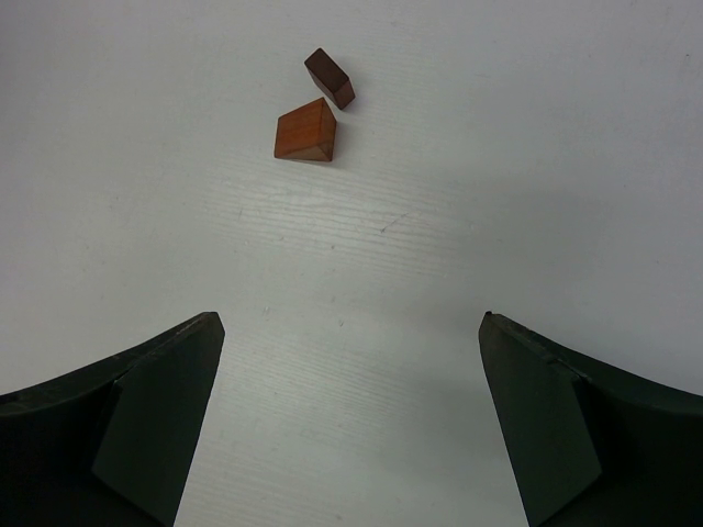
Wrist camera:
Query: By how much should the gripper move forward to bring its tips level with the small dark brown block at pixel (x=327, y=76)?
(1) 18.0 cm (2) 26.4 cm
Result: (1) 18.0 cm
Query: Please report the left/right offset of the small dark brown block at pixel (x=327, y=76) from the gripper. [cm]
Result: left: 1.4 cm
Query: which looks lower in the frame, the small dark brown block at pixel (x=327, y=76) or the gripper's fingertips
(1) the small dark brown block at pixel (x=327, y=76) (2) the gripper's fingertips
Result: (2) the gripper's fingertips
